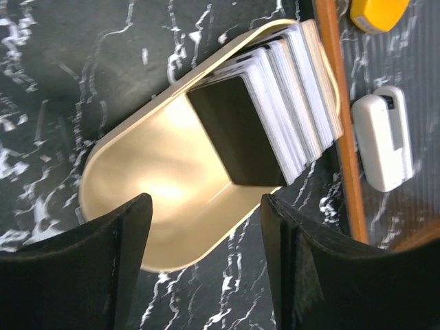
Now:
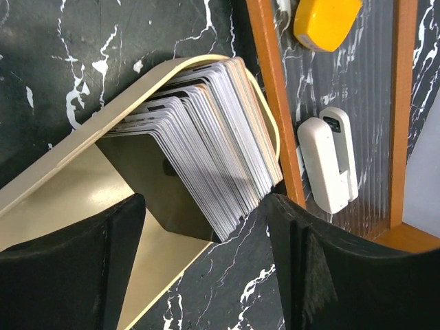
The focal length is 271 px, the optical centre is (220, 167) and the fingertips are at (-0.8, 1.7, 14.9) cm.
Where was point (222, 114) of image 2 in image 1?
[295, 66]
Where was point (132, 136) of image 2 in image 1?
[222, 82]
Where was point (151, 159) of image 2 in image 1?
[235, 102]
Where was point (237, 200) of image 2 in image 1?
[302, 147]
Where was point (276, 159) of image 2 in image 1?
[336, 115]
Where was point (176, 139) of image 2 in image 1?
[259, 82]
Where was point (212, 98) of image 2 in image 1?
[288, 51]
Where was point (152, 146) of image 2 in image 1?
[239, 87]
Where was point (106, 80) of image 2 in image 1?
[198, 48]
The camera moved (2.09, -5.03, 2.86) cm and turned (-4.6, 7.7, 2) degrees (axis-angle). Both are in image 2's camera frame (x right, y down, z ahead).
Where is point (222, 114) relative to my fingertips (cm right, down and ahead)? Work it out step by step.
In image 1: (295, 66)
Lens distortion: small
Without the rotation = (295, 66) rotated by (4.6, -7.7, -2) degrees = (255, 42)
Shift in y = 42 - 114 = -72 px
Pixels from centre = 42 - 167 = -125 px
Depth = (focal length * move down - pixels from centre * move ahead) / shift = (271 * (-5.03) - (-125) * 2.86) / (-72) = (-1363.13 - (-357.5)) / (-72) = -1005.63 / (-72) = 14.0 cm
Right of the camera = (x - centre x) * depth / focal length = (222 - 220) * 14.0 / 271 = 0.1 cm
Down from the camera = (y - centre y) * depth / focal length = (114 - 167) * 14.0 / 271 = -2.7 cm
Offset = (right, down, depth) - fingertips = (0.1, -2.7, 14.0) - (-0.8, 1.7, 14.9) = (0.9, -4.4, -0.9) cm
Is that point where the fingertips would close? no
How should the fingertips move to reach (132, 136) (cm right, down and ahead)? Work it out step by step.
In image 1: (222, 82)
Lens distortion: small
Without the rotation = (222, 82) rotated by (4.6, -7.7, -2) degrees = (181, 57)
Shift in y = 57 - 136 = -79 px
Pixels from centre = 57 - 167 = -110 px
Depth = (focal length * move down - pixels from centre * move ahead) / shift = (271 * (-5.03) - (-110) * 2.86) / (-79) = (-1363.13 - (-314.6)) / (-79) = -1048.53 / (-79) = 13.3 cm
Right of the camera = (x - centre x) * depth / focal length = (132 - 220) * 13.3 / 271 = -4.3 cm
Down from the camera = (y - centre y) * depth / focal length = (136 - 167) * 13.3 / 271 = -1.5 cm
Offset = (right, down, depth) - fingertips = (-4.3, -1.5, 13.3) - (-0.8, 1.7, 14.9) = (-3.5, -3.2, -1.6) cm
Is that point where the fingertips would close? no
